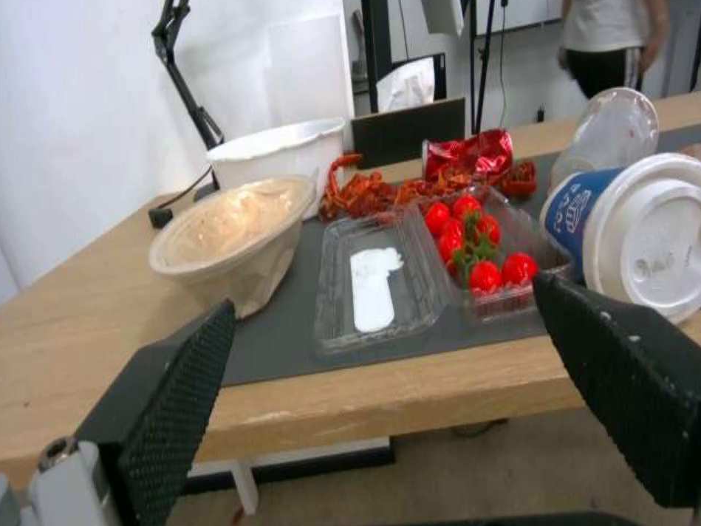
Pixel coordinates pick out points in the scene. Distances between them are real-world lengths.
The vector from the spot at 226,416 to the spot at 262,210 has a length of 232 millimetres.
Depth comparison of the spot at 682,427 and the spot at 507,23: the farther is the spot at 507,23.
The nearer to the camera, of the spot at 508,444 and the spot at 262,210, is the spot at 262,210.
